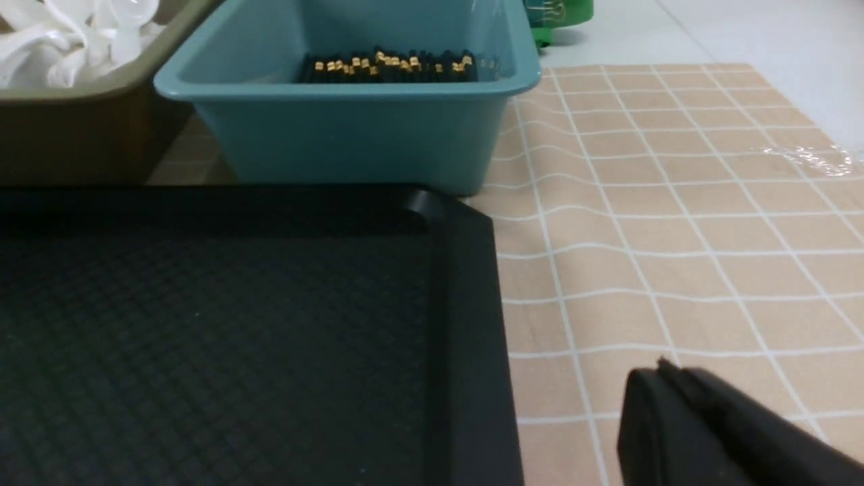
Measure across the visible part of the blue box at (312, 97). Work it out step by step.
True span ≈ 19.7 cm
Endpoints: (167, 97), (509, 97)
Span in the image = 509 - 167 = 342 px
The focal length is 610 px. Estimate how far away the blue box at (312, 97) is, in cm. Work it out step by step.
Depth = focal length × true span / span in the image = 610 × 19.7 / 342 = 35.1 cm
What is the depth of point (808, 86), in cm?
55.9
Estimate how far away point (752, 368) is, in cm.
30.2
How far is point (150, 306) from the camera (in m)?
0.340
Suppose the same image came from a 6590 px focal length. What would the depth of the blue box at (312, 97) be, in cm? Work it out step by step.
Depth = focal length × true span / span in the image = 6590 × 19.7 / 342 = 379.6 cm
